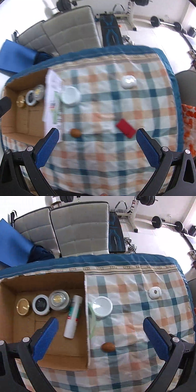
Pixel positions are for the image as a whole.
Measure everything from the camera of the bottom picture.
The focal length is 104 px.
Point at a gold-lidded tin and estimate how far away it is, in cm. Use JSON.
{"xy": [23, 307], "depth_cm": 29.0}
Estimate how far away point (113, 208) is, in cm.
154.9
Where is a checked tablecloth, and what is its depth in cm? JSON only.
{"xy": [133, 366], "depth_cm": 25.5}
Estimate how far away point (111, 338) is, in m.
0.299
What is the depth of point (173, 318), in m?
0.314
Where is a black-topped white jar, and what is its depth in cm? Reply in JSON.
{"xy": [41, 305], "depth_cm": 30.5}
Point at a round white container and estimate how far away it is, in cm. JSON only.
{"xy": [102, 307], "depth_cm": 31.4}
